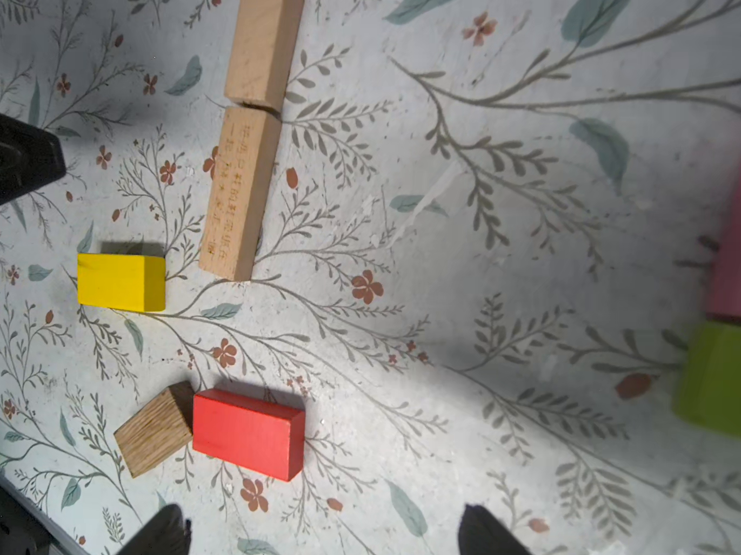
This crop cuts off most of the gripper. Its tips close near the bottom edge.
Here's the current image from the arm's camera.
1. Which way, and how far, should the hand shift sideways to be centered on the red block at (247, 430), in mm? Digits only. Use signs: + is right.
-40
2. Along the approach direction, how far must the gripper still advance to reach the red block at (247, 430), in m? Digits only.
0.074
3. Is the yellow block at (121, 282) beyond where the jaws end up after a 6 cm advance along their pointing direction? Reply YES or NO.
YES.
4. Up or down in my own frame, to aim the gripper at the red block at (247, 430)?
down
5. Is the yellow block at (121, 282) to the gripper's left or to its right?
left
